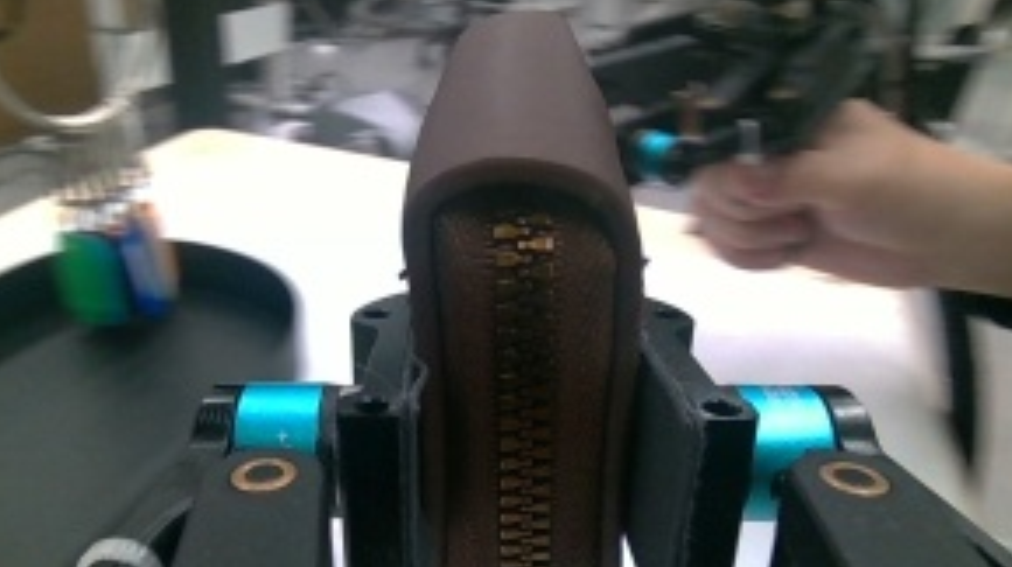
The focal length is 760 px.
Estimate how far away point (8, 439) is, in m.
0.307
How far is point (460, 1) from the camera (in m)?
3.922
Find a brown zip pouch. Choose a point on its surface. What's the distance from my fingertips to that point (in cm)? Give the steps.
Where the fingertips would meet: at (513, 400), depth ≈ 11.4 cm
Brown zip pouch: at (516, 215), depth ≈ 8.0 cm
Ahead = object depth - fingertip depth = 8.0 - 11.4 = -3.4 cm
Right of the fingertips ≈ -0.2 cm
Down from the fingertips ≈ -2.2 cm
Distance = √(ahead² + right² + down²) = √((-3.4)² + (-0.2)² + (-2.2)²) = 4.1 cm
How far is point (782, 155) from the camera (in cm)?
28.9
